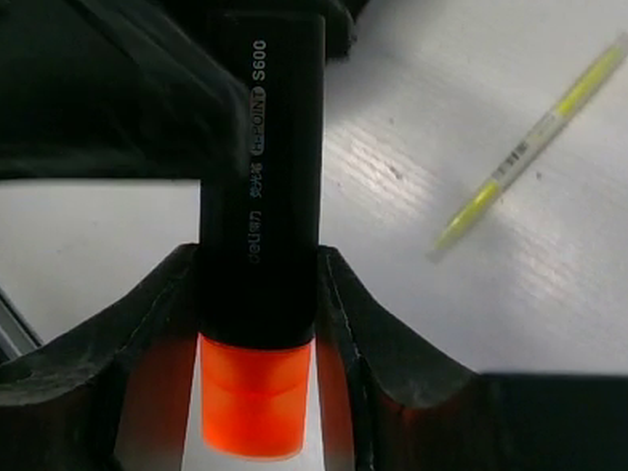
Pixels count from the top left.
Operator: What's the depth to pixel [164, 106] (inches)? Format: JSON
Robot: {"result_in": 3.2}
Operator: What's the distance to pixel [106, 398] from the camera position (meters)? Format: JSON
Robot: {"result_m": 0.071}
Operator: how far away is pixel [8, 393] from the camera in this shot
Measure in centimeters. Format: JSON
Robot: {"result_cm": 6.3}
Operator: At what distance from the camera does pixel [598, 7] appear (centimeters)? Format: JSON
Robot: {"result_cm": 33.2}
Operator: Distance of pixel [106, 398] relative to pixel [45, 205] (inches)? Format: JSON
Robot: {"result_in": 17.0}
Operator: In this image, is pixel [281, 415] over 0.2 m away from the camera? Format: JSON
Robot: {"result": false}
